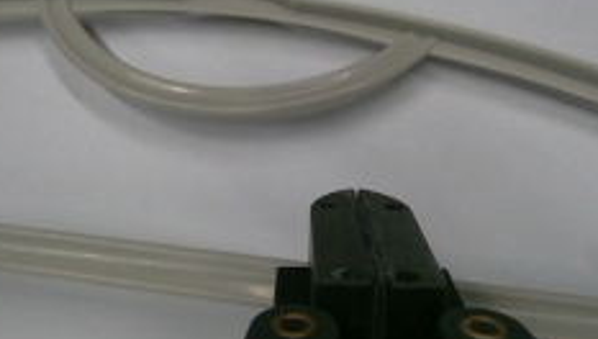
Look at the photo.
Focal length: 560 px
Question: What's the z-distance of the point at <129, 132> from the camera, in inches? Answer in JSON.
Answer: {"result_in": 6.5}

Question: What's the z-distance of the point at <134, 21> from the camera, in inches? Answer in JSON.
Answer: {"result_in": 7.5}

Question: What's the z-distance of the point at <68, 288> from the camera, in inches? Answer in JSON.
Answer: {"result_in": 5.6}

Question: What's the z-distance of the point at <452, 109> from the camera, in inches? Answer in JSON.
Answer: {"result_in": 6.4}

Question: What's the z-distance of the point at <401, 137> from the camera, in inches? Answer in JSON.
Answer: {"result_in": 6.3}

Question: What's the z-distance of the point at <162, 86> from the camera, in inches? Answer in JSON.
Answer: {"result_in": 6.5}

